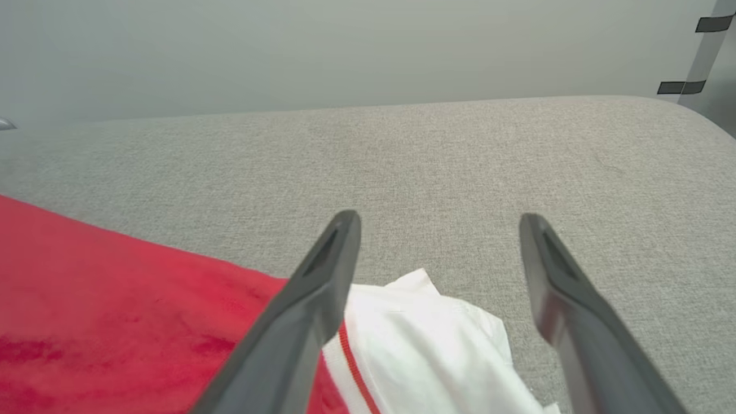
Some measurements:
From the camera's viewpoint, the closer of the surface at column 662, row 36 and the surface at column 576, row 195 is the surface at column 576, row 195.
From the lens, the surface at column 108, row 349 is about 8.5 in away.
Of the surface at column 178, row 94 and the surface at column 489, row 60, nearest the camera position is the surface at column 489, row 60.
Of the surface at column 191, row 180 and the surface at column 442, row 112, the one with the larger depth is the surface at column 442, row 112.
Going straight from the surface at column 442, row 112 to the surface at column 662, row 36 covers 14.0 in.
